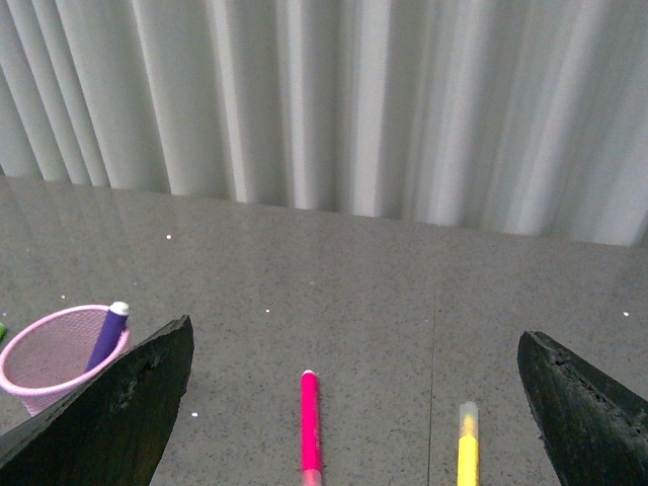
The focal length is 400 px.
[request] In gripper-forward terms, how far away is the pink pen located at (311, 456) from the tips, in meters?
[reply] 0.114 meters.
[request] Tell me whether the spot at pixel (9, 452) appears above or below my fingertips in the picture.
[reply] Below.
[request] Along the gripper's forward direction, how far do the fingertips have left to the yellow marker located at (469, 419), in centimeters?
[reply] 14.8 centimeters.
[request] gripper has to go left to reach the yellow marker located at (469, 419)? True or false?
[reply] False.
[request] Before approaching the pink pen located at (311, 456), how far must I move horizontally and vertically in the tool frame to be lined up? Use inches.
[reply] 0.7 inches left; 9.0 inches down.
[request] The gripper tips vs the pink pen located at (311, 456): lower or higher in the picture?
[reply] Higher.
